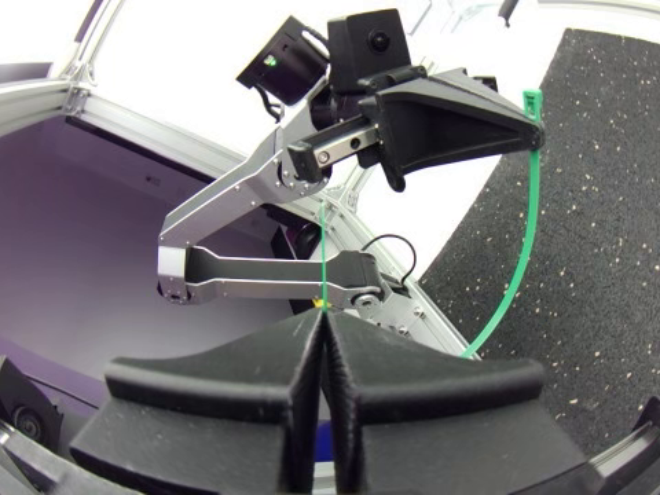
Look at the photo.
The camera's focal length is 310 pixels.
### Pixel <249, 136> — depth?
68.3 cm.

### Pixel <101, 312> — depth?
119.9 cm.

### Pixel <248, 307> — depth?
199.7 cm.

